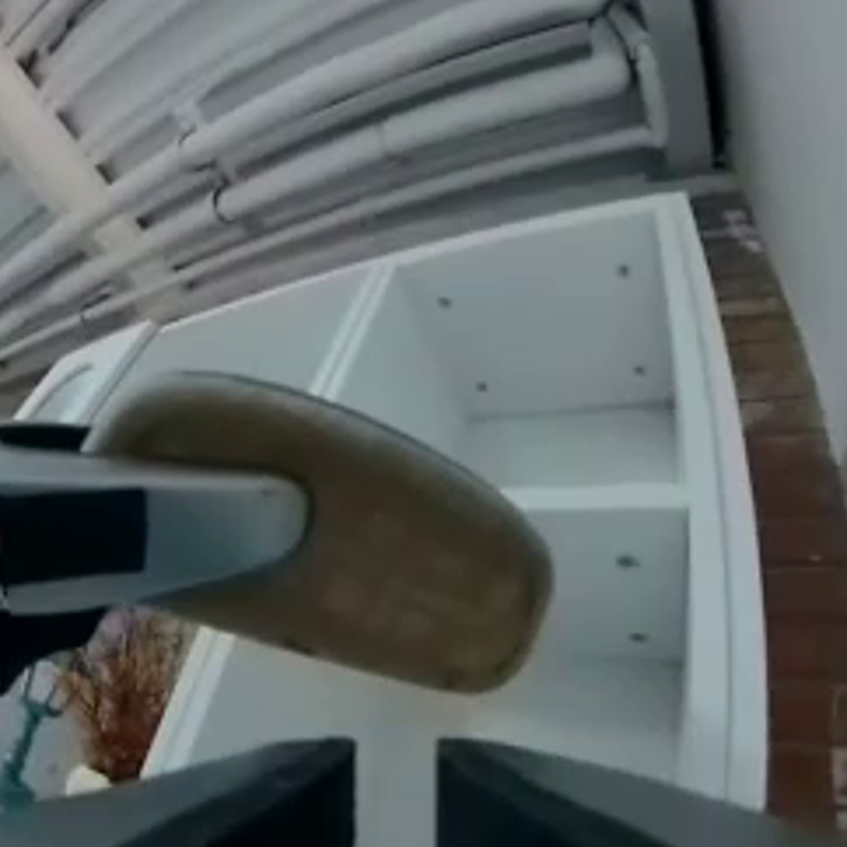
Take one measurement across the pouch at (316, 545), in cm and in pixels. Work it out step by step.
True size ≈ 7.0 cm
Opposite edges: (286, 648), (356, 413)
Size in the image = sqrt((356 - 286)^2 + (648 - 413)^2) = 245 px
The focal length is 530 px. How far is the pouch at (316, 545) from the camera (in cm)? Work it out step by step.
Distance from the camera = focal length * true size / size in the image = 530 * 7.0 / 245 = 15.1 cm
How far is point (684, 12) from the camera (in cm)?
77.5
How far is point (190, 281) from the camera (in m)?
1.599
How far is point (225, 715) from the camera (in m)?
0.299
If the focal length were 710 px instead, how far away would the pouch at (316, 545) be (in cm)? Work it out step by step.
Distance from the camera = focal length * true size / size in the image = 710 * 7.0 / 245 = 20.3 cm
